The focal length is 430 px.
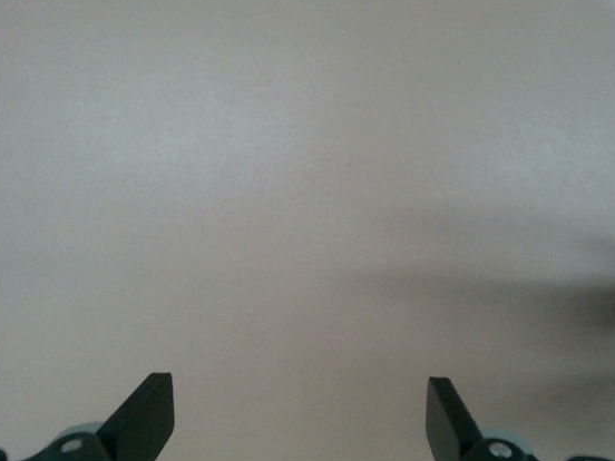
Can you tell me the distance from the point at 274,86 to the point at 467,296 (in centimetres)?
41.3

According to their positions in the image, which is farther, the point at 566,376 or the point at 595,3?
the point at 566,376

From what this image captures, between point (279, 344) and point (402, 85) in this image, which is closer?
point (402, 85)

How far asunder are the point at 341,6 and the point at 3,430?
2.650 feet

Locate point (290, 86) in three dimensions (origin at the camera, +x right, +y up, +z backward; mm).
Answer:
(-24, 202, -609)

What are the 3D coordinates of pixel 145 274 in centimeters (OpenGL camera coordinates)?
(-23.8, -6.5, -64.4)

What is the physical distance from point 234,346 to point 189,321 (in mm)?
77

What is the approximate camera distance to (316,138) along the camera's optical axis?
2.016 ft

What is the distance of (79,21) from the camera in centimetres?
61.1

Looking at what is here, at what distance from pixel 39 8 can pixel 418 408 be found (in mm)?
788

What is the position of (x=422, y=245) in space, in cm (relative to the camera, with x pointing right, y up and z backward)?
(16.9, -2.2, -62.4)

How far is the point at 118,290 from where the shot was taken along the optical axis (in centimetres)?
64.8

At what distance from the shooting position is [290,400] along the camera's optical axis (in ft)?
2.15

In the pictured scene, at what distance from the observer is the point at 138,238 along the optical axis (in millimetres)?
639

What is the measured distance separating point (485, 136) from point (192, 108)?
417 mm

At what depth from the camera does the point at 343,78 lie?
1.984ft

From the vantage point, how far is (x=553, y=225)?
24.15 inches

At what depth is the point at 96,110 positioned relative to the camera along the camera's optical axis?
62.2cm

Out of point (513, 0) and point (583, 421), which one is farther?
point (583, 421)

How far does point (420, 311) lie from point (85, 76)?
585mm

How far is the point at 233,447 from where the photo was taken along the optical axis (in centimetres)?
66.6
